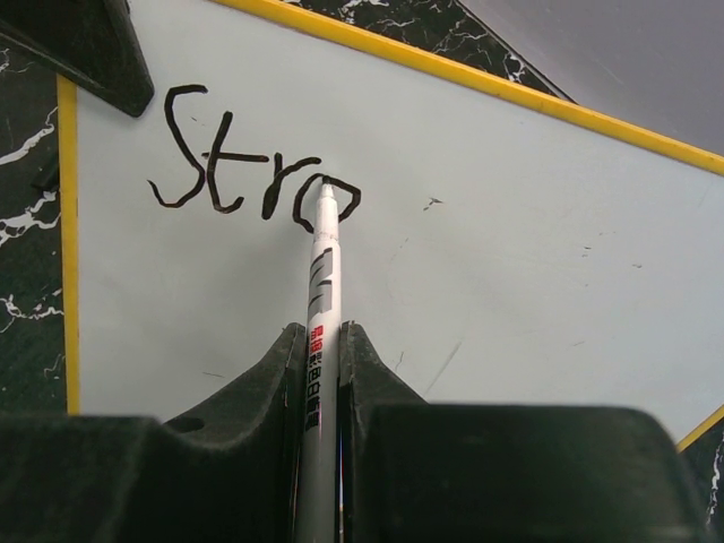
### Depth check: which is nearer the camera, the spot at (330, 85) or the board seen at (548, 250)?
the spot at (330, 85)

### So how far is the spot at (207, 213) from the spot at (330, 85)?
~2.7 inches

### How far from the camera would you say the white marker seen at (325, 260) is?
~6.2 inches

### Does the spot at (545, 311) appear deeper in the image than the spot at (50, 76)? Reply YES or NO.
NO

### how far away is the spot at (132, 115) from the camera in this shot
~6.5 inches

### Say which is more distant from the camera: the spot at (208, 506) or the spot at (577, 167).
the spot at (577, 167)

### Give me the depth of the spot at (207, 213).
~7.5 inches

